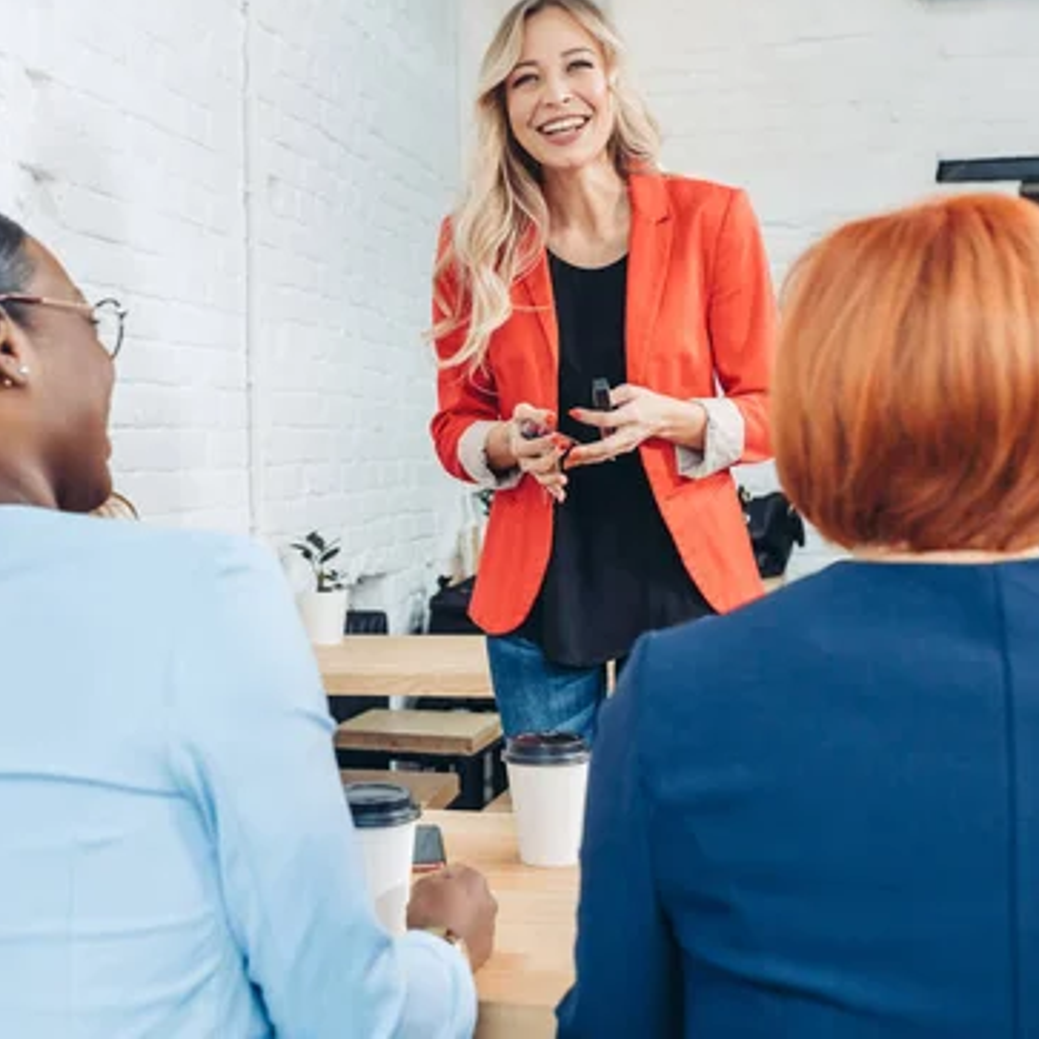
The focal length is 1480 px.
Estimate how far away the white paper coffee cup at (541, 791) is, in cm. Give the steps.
Opposite edges: (546, 732), (546, 866)
Physical span ≈ 12.8 cm
Span in the image = 866 - 732 = 134 px
Distance = focal length · physical span / span in the image = 1480 · 12.8 / 134 = 141.4 cm
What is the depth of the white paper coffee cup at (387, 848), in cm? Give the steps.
Opposite edges: (370, 783), (405, 931)
Physical span ≈ 12.1 cm
Span in the image = √((405 - 370)² + (931 - 783)²) = 152 px
Distance = focal length · physical span / span in the image = 1480 · 12.1 / 152 = 117.8 cm
